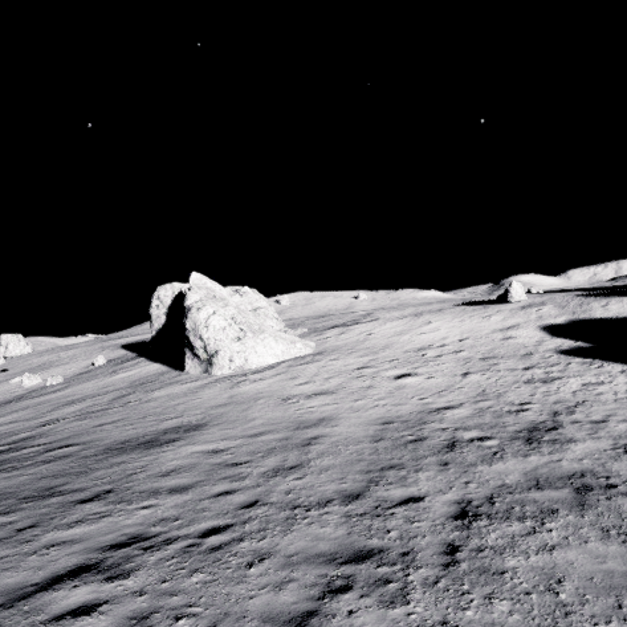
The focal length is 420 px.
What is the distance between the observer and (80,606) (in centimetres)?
604

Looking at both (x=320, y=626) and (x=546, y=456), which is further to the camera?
(x=546, y=456)

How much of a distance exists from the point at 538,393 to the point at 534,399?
40.9 inches

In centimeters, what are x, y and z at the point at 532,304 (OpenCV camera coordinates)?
(1757, -77, 3433)

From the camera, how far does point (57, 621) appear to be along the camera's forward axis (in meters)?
5.76

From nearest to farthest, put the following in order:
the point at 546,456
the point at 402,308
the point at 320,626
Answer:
the point at 320,626, the point at 546,456, the point at 402,308

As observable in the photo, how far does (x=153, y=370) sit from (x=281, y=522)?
29.4 metres

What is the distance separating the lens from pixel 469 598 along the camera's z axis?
18.4 ft

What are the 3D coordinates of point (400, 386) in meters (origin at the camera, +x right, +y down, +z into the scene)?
(4.00, 3.32, 19.85)

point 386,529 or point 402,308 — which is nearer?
point 386,529

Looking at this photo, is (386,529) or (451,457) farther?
(451,457)

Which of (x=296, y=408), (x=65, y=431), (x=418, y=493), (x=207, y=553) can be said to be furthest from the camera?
(x=65, y=431)

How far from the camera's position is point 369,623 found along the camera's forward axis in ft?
17.2

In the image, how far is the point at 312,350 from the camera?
30.1m

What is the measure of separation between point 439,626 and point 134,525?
6.05m

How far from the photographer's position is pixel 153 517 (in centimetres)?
892

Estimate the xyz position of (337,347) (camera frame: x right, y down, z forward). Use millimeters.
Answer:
(1657, 2398, 30179)

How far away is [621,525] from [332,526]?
4.72 metres

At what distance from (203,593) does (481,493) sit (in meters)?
5.65

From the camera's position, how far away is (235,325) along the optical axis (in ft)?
96.7

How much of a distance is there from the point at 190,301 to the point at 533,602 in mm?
27359

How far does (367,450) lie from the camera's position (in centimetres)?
1219

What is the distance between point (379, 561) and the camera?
662cm
